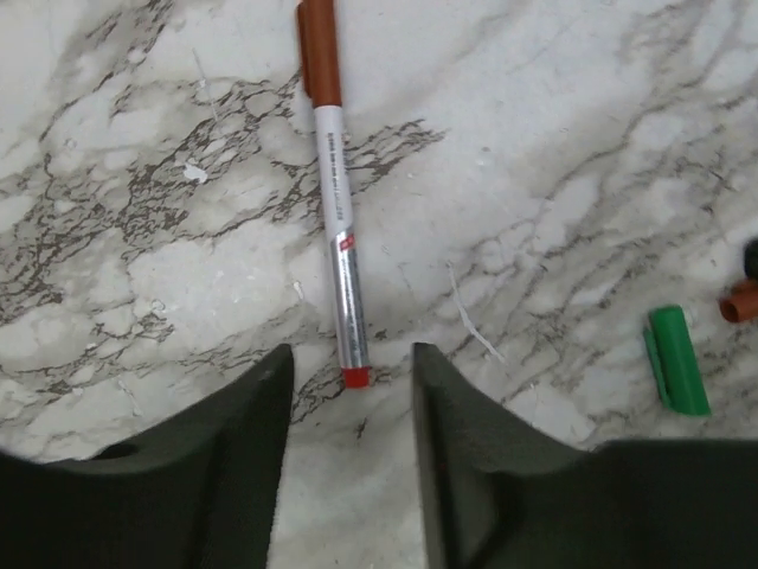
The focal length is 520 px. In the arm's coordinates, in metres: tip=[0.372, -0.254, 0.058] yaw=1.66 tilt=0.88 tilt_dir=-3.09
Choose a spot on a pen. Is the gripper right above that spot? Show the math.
Pen: at (358, 366)
Going straight down, the gripper lands at: (353, 343)
Error right in the image ≈ 0.001 m
Error up in the image ≈ -0.009 m
Image right, in the arm's axes = (cos(yaw), sin(yaw)) = (cos(1.66), sin(1.66)) = (-0.089, 0.996)
Image up, in the arm's axes = (-sin(yaw), cos(yaw)) = (-0.996, -0.089)
Move = error right × image right + error up × image up = 0.001 × (-0.089, 0.996) + (-0.009) × (-0.996, -0.089) = (0.009, 0.002) m
New position = tip + move = (0.372, -0.254) + (0.009, 0.002) = (0.381, -0.252) m
Length of the move = √(0.009² + 0.002²) = 0.009 m
Lined up (within 0.02 m)? 0.009 < 0.02, so yes
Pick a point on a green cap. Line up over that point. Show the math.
Green cap: at (668, 343)
Going straight down, the gripper lands at: (353, 343)
Error right in the image ≈ 0.115 m
Error up in the image ≈ -0.001 m
Image right, in the arm's axes = (cos(yaw), sin(yaw)) = (cos(1.66), sin(1.66)) = (-0.089, 0.996)
Image up, in the arm's axes = (-sin(yaw), cos(yaw)) = (-0.996, -0.089)
Move = error right × image right + error up × image up = 0.115 × (-0.089, 0.996) + (-0.001) × (-0.996, -0.089) = (-0.009, 0.115) m
New position = tip + move = (0.372, -0.254) + (-0.009, 0.115) = (0.363, -0.139) m
Length of the move = √((-0.009)² + 0.115²) = 0.115 m
Already lined up (within 0.02 m)? 0.115 ≥ 0.02, so no
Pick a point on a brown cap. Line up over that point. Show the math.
Brown cap: at (756, 299)
Going straight down, the gripper lands at: (353, 343)
Error right in the image ≈ 0.148 m
Error up in the image ≈ 0.014 m
Image right, in the arm's axes = (cos(yaw), sin(yaw)) = (cos(1.66), sin(1.66)) = (-0.089, 0.996)
Image up, in the arm's axes = (-sin(yaw), cos(yaw)) = (-0.996, -0.089)
Move = error right × image right + error up × image up = 0.148 × (-0.089, 0.996) + 0.014 × (-0.996, -0.089) = (-0.027, 0.146) m
New position = tip + move = (0.372, -0.254) + (-0.027, 0.146) = (0.345, -0.108) m
Length of the move = √((-0.027)² + 0.146²) = 0.148 m
Already lined up (within 0.02 m)? 0.148 ≥ 0.02, so no
